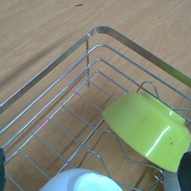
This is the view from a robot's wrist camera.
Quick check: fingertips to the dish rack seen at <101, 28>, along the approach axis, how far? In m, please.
Roughly 0.228 meters.

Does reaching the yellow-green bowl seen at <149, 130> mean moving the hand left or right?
Right.

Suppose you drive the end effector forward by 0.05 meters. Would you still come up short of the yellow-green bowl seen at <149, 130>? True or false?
True.

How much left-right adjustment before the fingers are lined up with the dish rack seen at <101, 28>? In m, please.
Right by 0.010 meters.

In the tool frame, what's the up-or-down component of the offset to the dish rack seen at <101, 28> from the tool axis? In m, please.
Up by 0.018 meters.

